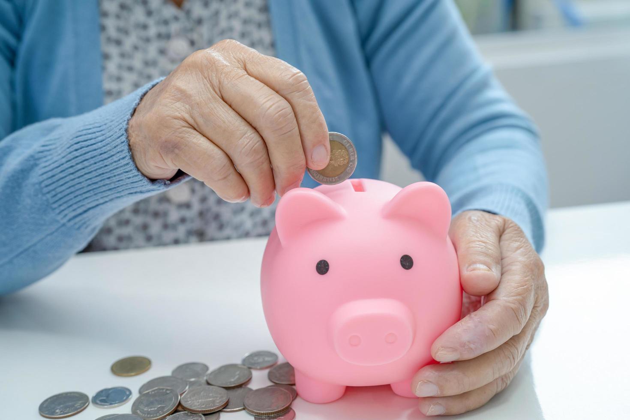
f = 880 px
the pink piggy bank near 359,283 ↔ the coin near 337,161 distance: 7 centimeters
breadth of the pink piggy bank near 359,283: 10 centimeters
